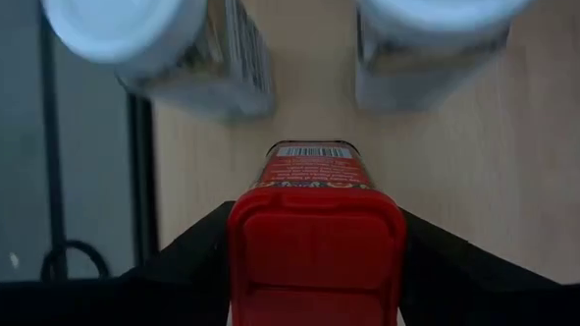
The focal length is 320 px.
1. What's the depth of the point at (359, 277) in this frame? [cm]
I'd estimate 8.0cm.
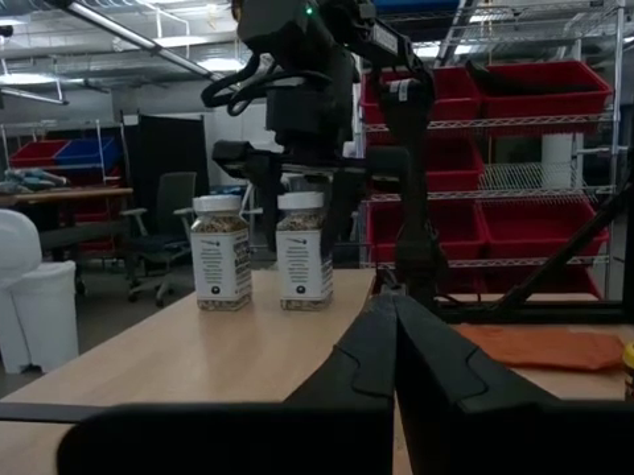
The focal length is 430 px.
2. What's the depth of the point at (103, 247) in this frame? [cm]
I'd estimate 402.4cm.
